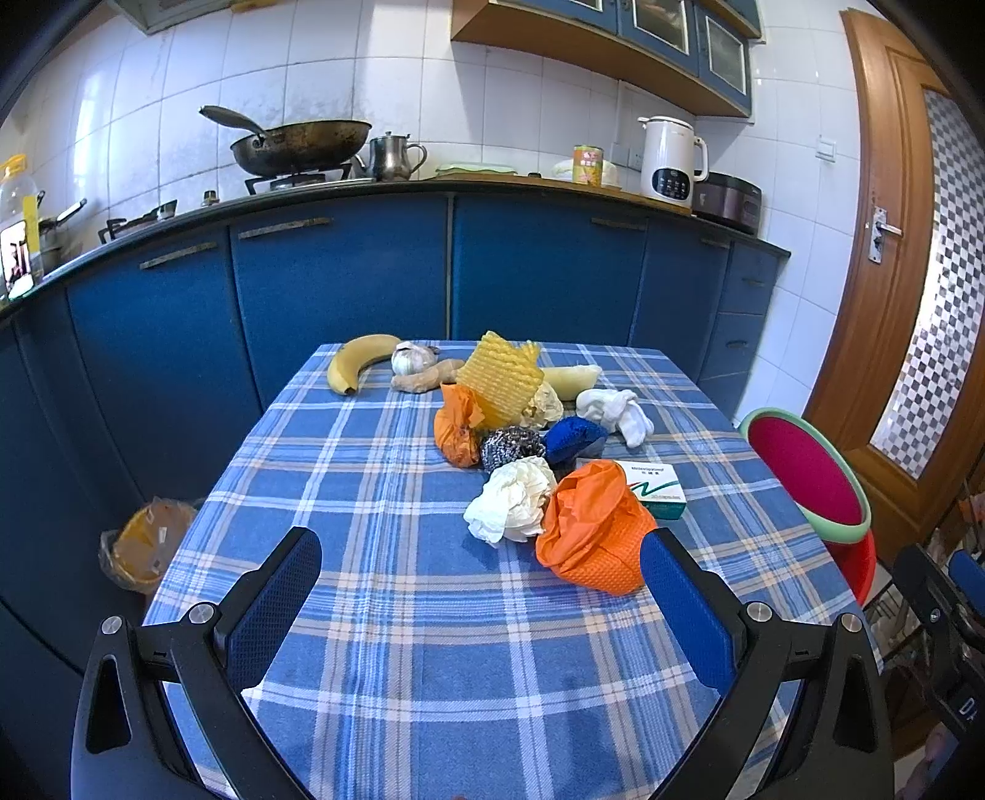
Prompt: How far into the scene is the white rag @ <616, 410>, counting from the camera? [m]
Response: 0.354

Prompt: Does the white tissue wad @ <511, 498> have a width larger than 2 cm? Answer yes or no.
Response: Yes.

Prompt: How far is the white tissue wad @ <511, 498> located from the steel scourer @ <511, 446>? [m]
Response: 0.059

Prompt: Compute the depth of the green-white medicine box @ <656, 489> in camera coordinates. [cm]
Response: 27.7

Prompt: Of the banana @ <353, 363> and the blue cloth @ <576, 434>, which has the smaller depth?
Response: blue cloth

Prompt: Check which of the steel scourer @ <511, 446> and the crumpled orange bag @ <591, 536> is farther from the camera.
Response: steel scourer

